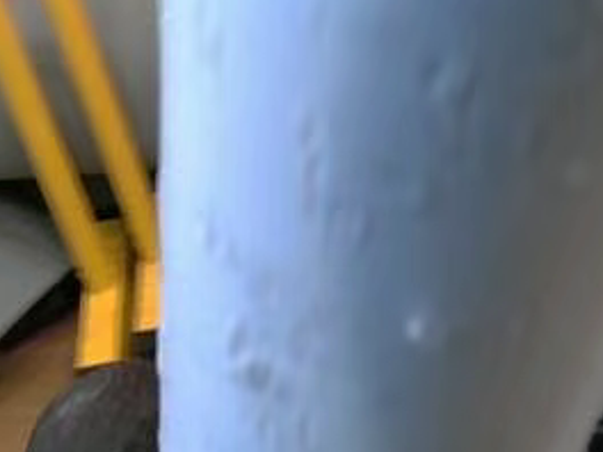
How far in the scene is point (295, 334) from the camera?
0.189 feet

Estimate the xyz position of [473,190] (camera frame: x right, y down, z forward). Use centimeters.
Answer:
(0.9, -0.2, 5.2)

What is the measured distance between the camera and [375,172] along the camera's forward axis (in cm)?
5.2

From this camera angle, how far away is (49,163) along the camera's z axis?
998mm

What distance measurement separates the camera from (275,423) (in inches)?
2.36

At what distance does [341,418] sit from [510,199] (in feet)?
0.06

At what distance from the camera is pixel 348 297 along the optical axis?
5.6 cm

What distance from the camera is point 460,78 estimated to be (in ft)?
0.16

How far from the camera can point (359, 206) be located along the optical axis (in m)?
0.05

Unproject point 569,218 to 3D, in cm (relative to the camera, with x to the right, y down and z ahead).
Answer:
(1.5, 0.0, 5.4)

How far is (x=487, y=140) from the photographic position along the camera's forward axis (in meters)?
0.05

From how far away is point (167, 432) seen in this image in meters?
0.06

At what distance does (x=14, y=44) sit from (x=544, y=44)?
0.93m

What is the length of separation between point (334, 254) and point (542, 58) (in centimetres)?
1.5

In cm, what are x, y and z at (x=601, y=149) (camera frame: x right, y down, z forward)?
(1.6, -0.4, 5.3)
